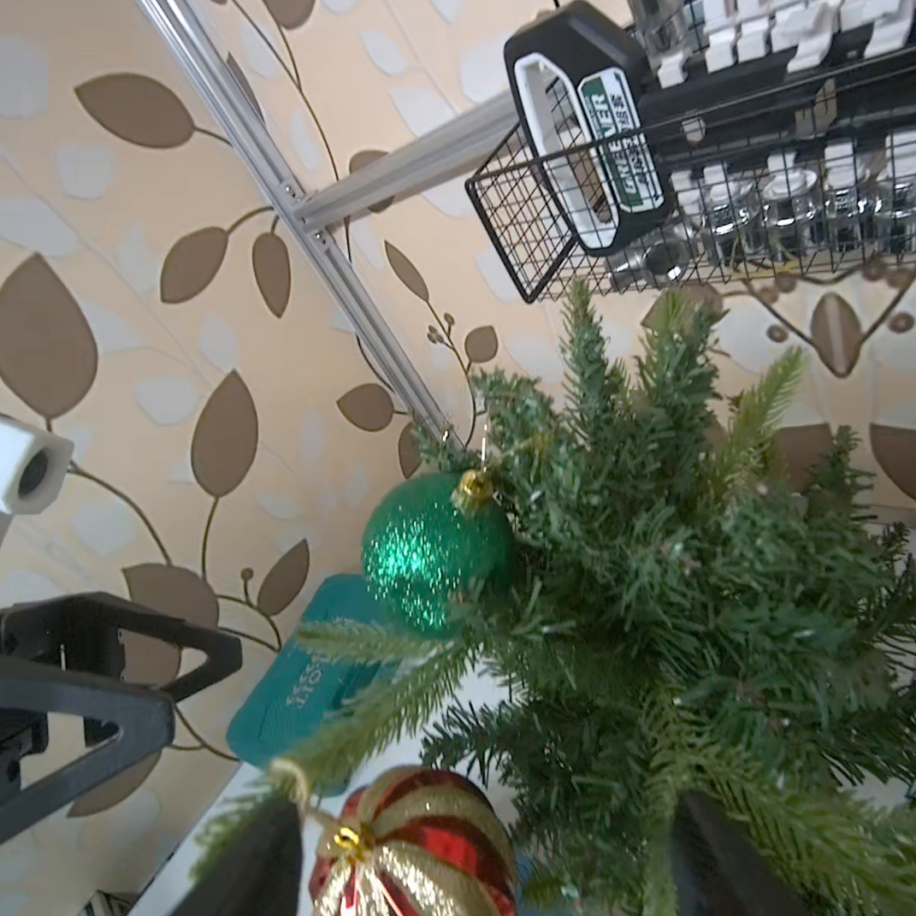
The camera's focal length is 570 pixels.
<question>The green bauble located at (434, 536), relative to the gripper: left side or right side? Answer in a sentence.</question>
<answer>Relative to the end effector, the green bauble located at (434, 536) falls on the left.</answer>
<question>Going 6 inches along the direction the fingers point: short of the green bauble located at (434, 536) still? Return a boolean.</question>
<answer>False</answer>
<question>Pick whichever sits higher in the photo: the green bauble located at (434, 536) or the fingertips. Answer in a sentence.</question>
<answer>The green bauble located at (434, 536) is higher in the photo.</answer>
